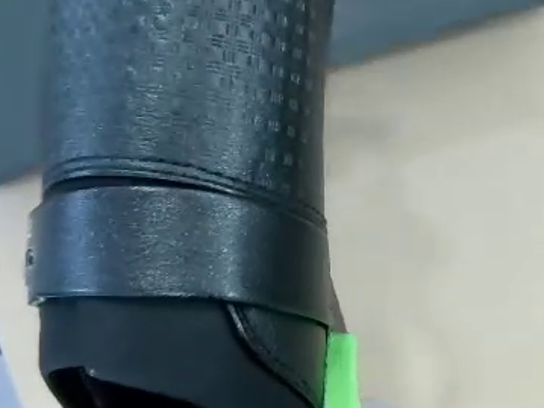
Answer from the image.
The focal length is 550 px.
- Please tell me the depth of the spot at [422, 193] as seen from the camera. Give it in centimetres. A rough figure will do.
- 37 cm
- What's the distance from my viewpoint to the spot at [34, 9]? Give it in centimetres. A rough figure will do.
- 31 cm
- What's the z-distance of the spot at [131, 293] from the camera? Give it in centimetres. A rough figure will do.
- 9 cm
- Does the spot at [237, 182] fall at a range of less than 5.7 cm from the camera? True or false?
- false
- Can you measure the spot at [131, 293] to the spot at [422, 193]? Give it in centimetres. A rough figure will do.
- 30 cm
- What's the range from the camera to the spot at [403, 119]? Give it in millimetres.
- 367 mm
